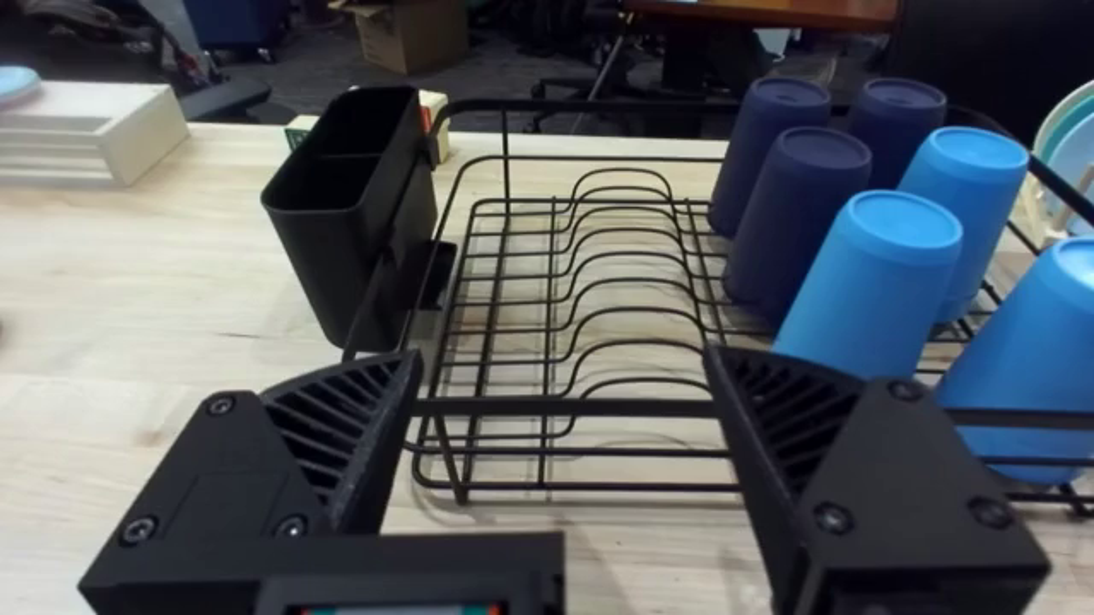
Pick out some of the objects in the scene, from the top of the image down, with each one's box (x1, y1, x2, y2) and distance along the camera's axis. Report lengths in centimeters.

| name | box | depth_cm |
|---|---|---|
| cardboard box | [330, 0, 468, 75] | 303.4 |
| dark blue plastic cup | [708, 77, 831, 237] | 40.0 |
| dark blue plastic cup | [848, 79, 947, 190] | 39.7 |
| white box | [0, 82, 188, 186] | 56.0 |
| black utensil holder | [262, 87, 438, 352] | 37.9 |
| cardboard box | [285, 91, 450, 162] | 56.3 |
| black wire dish rack | [405, 101, 1014, 504] | 44.3 |
| dark blue plastic cup | [723, 126, 872, 328] | 33.4 |
| light blue plastic cup | [899, 126, 1029, 323] | 33.5 |
| light blue plastic cup | [773, 191, 962, 379] | 29.5 |
| light blue plastic cup | [937, 237, 1094, 485] | 27.6 |

